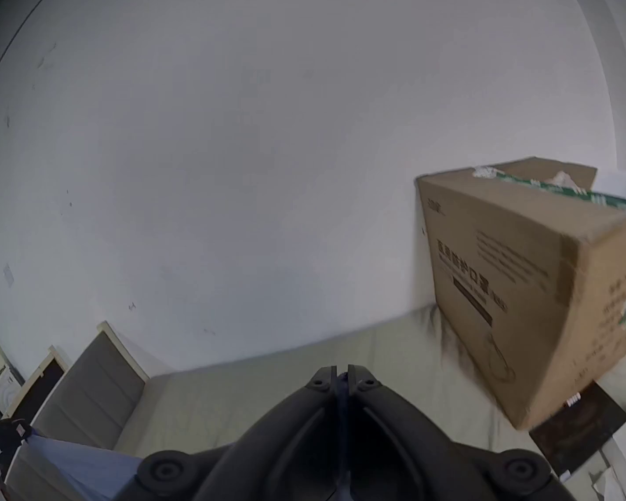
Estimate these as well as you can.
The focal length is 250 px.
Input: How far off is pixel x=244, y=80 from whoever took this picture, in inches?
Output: 25.2 inches
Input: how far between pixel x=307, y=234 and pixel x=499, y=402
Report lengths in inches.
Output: 29.7 inches
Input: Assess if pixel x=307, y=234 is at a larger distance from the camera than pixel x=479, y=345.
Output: yep
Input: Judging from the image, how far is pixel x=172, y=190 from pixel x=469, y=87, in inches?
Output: 41.5 inches
